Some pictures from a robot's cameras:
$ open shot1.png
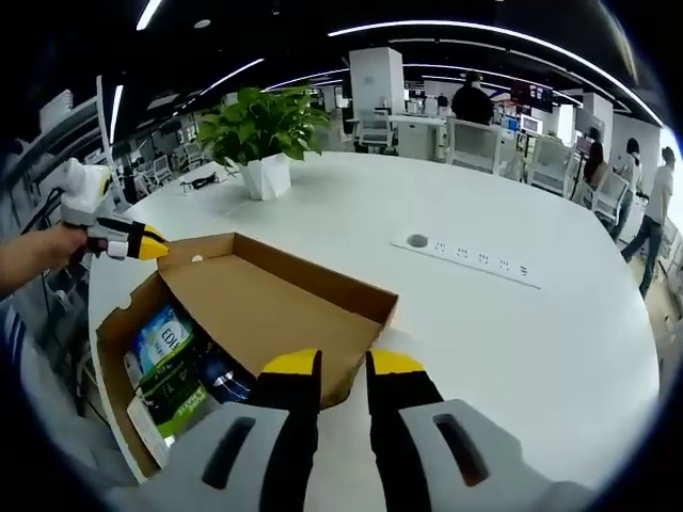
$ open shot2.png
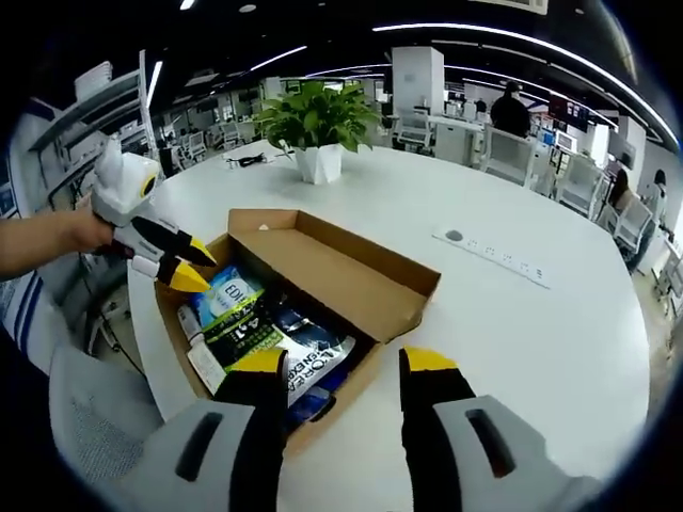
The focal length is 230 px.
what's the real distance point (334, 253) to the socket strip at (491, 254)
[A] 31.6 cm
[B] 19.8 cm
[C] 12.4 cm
[A]

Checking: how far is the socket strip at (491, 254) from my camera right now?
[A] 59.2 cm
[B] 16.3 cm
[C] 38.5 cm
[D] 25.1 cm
[C]

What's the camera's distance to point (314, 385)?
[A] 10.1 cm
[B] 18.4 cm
[B]

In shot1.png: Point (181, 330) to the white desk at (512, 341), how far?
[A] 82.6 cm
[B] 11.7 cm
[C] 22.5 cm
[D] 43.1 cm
[D]

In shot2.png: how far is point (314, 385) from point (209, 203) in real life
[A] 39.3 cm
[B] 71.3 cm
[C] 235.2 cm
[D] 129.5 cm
[B]

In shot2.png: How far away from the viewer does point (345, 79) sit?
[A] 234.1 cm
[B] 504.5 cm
[B]

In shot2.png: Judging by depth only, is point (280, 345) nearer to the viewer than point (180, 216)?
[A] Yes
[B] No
[A]

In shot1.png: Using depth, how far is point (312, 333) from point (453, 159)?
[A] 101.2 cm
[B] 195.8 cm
[B]

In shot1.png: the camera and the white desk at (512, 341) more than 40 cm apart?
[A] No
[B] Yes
[A]

